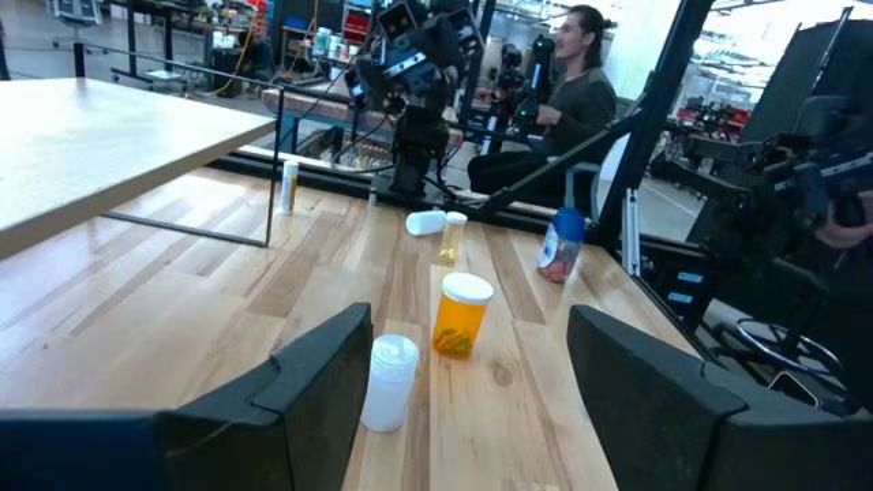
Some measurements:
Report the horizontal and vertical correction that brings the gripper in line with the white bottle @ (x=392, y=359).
41 millimetres left / 111 millimetres down

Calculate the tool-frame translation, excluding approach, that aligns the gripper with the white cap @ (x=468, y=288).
14 millimetres right / 109 millimetres down

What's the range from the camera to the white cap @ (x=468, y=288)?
about 387 millimetres

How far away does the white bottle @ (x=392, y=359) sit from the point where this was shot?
about 288 millimetres

